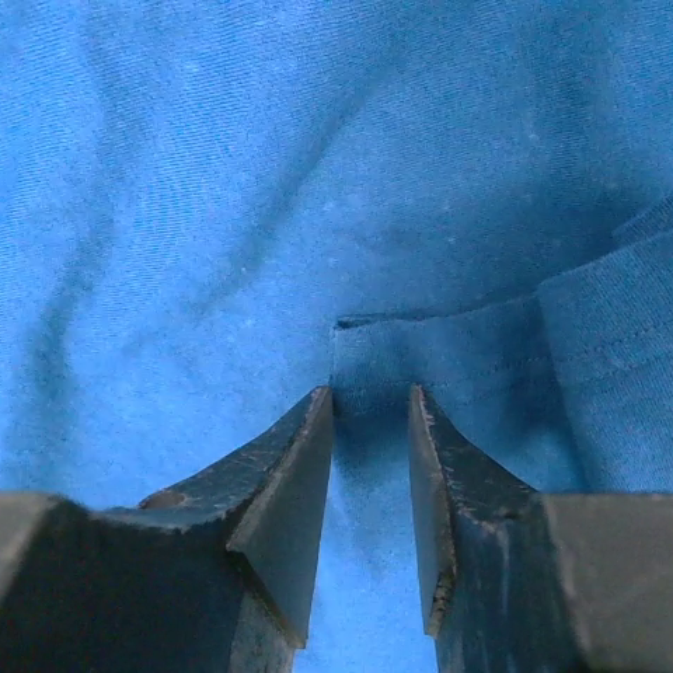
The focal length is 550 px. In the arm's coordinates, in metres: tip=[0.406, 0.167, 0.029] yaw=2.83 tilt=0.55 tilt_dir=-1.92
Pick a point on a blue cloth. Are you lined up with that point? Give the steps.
Blue cloth: pixel (211, 209)
Where the gripper would land: (368, 400)
Error right in the image: about -0.038 m
Error up in the image: about 0.051 m
Image right, in the arm's axes = (cos(yaw), sin(yaw)) = (cos(2.83), sin(2.83)) = (-0.952, 0.307)
Image up, in the arm's axes = (-sin(yaw), cos(yaw)) = (-0.307, -0.952)
Move = error right * image right + error up * image up = -0.038 * (-0.952, 0.307) + 0.051 * (-0.307, -0.952) = (0.021, -0.060) m
Goal = tip + move = (0.406, 0.167) + (0.021, -0.060) = (0.427, 0.107) m
Distance to move = sqrt(0.021^2 + (-0.060)^2) = 0.064 m
Lined up (within 0.02 m)? 0.064 >= 0.02, so no
